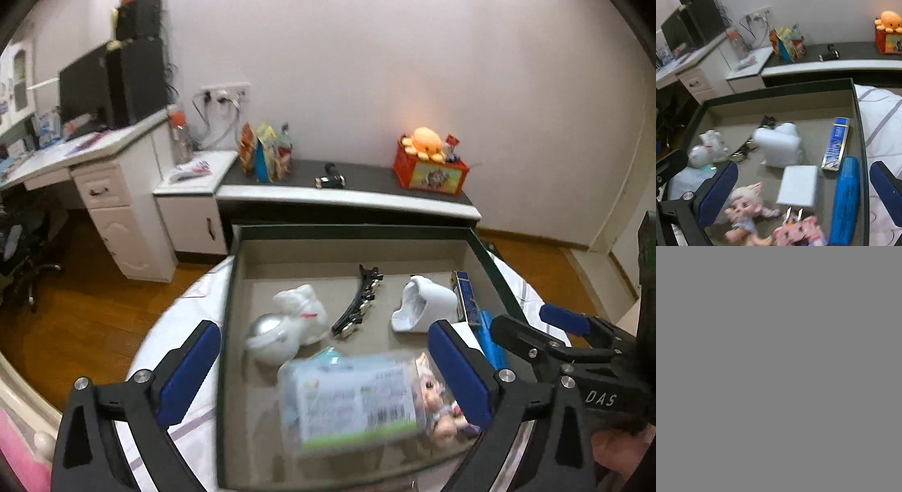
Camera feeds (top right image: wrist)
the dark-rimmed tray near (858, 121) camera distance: 6 inches.
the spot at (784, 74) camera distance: 38 inches.
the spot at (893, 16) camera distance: 22 inches.
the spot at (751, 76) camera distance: 42 inches.
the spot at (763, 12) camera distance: 39 inches.
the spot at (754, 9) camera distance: 39 inches.
